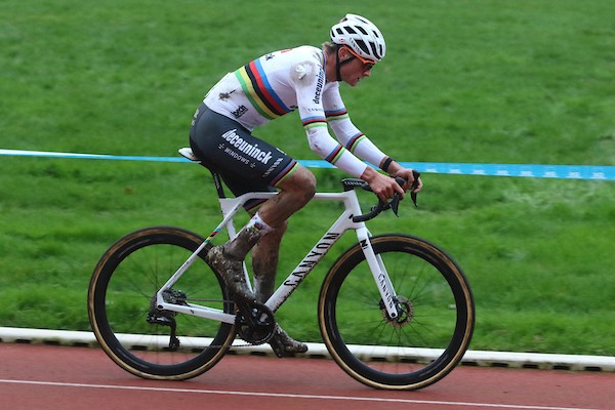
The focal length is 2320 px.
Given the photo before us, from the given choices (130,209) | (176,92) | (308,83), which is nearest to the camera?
(308,83)

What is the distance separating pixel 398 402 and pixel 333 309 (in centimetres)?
73

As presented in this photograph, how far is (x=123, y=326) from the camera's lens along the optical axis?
48.1 feet

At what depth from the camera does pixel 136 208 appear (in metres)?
20.7

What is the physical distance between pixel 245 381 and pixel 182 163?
9.35 meters

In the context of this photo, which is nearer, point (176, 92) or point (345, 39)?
point (345, 39)

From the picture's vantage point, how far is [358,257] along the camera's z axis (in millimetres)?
13164

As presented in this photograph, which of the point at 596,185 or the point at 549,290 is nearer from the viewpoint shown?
the point at 549,290

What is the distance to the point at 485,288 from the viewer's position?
1687 centimetres

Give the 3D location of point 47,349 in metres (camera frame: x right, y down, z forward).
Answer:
(-1.65, 0.91, 14.70)

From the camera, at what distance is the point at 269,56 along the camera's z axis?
42.4 ft

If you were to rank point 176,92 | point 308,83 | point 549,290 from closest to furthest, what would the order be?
1. point 308,83
2. point 549,290
3. point 176,92

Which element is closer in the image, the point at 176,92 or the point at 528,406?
the point at 528,406

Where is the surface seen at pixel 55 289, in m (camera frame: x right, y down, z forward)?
(-1.80, 0.60, 16.59)

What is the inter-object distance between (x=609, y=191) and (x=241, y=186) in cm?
840

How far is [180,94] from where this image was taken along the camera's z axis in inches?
1117

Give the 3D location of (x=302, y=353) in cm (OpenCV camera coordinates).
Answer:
(-3, 88, 1386)

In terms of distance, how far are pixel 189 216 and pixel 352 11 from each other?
15802 mm

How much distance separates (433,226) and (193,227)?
2011 mm

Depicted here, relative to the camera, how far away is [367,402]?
12.9 m

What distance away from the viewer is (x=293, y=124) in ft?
84.1

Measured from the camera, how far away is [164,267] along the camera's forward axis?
13.9 m

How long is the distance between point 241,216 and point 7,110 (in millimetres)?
12679
